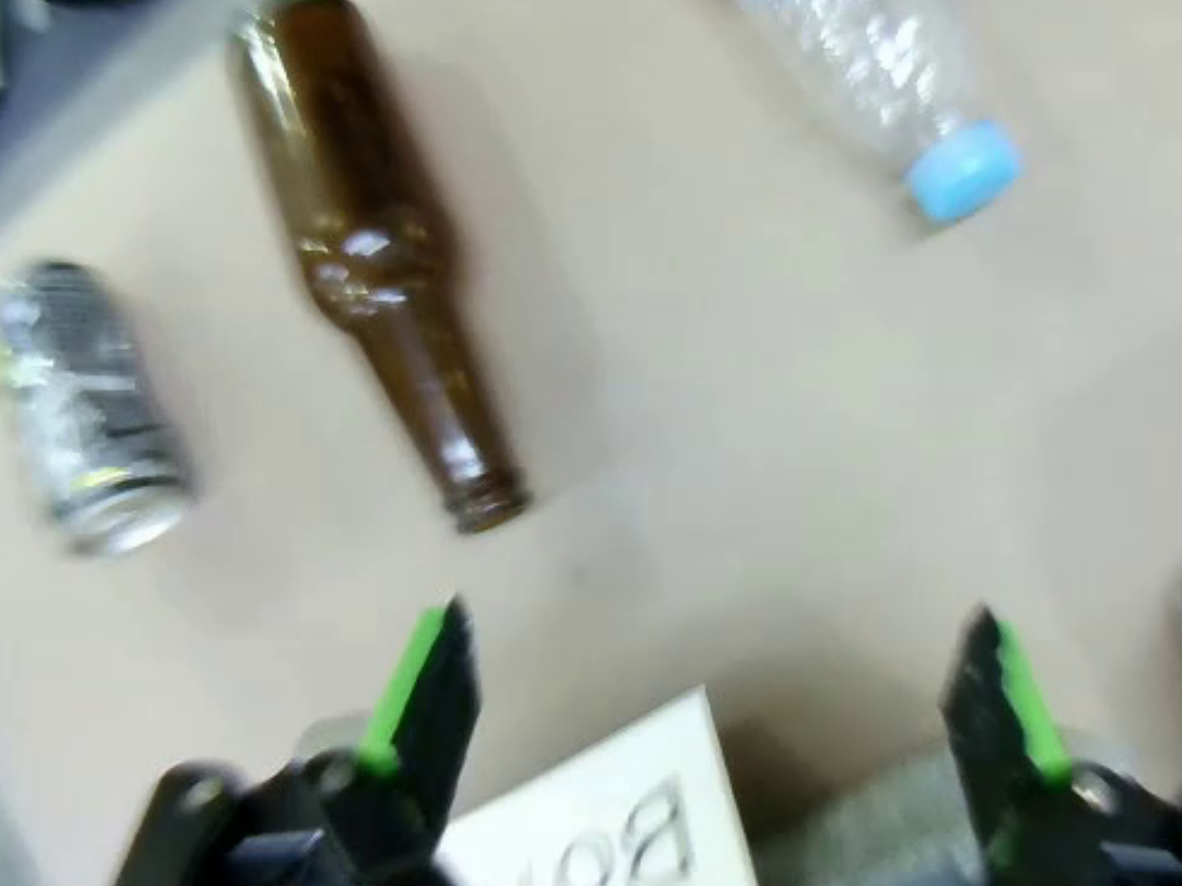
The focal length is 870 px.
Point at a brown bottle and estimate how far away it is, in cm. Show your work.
Location: (381, 254)
Endpoints: (306, 292), (452, 235)
Span in pixels = √((452 - 306)² + (292 - 235)²) = 157 px
True span ≈ 4.5 cm
Depth = focal length · true span / span in pixels = 870 · 4.5 / 157 = 24.9 cm
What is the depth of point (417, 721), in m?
0.111
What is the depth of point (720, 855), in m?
0.166
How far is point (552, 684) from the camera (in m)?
0.246
